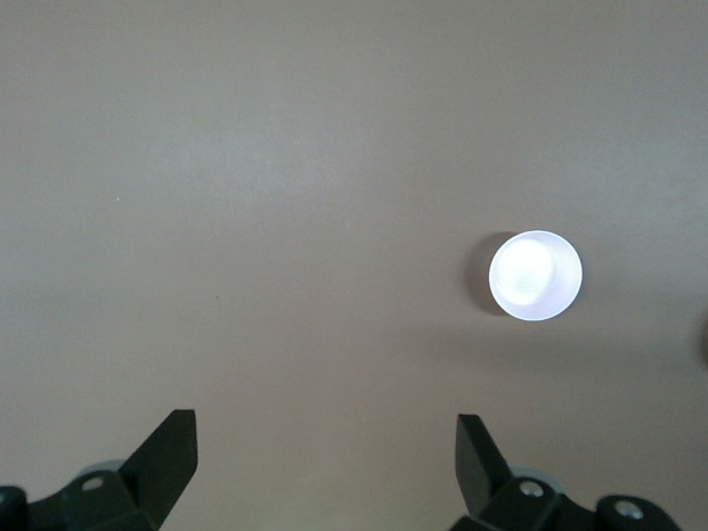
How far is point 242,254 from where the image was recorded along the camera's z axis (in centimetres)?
65.5

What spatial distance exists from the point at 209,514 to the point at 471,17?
84.1 centimetres

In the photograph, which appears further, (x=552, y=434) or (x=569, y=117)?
(x=552, y=434)

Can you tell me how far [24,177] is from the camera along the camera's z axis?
26.43 inches

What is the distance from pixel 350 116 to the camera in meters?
0.622

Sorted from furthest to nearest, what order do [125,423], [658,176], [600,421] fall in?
[125,423], [600,421], [658,176]

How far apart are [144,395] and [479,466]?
695 millimetres

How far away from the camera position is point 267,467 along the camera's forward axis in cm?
68.6

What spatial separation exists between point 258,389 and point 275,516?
0.213 m

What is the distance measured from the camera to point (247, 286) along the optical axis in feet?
2.161

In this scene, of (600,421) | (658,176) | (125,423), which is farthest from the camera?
(125,423)

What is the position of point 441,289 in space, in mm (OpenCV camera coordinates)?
(126, 35, 636)

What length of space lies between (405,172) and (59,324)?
58.5 centimetres

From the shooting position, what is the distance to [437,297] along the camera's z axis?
0.637m

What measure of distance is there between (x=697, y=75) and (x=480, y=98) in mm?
278

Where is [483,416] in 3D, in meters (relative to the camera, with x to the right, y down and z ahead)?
(0.192, 0.223, 0.647)

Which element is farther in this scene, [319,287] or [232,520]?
[232,520]

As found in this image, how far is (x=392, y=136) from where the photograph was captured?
0.619 meters

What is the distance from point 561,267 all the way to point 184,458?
0.573 meters

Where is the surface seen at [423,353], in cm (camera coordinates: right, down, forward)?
(10.2, 13.0, 64.7)

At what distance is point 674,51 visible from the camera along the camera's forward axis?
0.577 m

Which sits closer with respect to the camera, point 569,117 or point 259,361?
point 569,117

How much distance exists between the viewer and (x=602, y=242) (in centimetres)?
61.0
